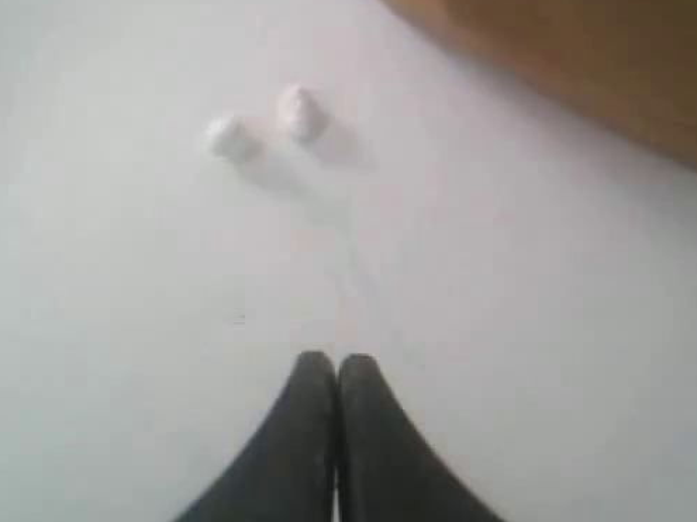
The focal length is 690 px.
Question: From this vantage point, how far off is the lumps near (302, 111)?
Answer: 32.7 centimeters

Question: From the camera, how far is the surface at (220, 346)?
Answer: 31.3 centimeters

Question: What's the distance from my viewpoint to the surface at (286, 329)?
Answer: 31.5 centimeters

Question: Out of the surface at (206, 370) and the surface at (269, 434), which one is the farther away?
Answer: the surface at (206, 370)

Question: Estimate depth: the surface at (121, 127).
Answer: 32.8 centimeters

Question: Estimate the camera's range to the surface at (394, 307).
Answer: 31.7 centimeters

Question: how far between the surface at (269, 434) and the lumps near (302, 111)
Answer: 25.5 centimeters

Question: So how far away from us is the surface at (389, 286) in this picture?
Answer: 31.8 centimeters

